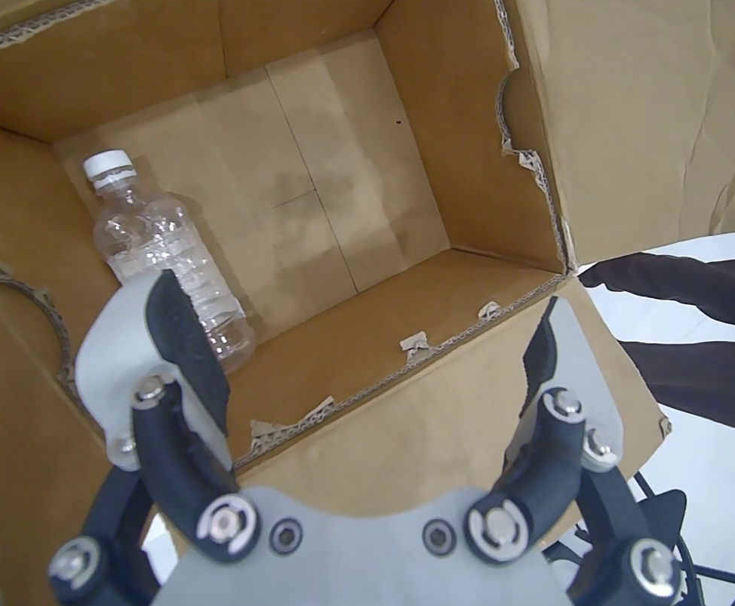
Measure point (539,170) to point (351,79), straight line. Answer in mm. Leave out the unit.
195
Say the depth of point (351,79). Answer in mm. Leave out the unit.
316
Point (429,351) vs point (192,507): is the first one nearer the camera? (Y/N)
N.
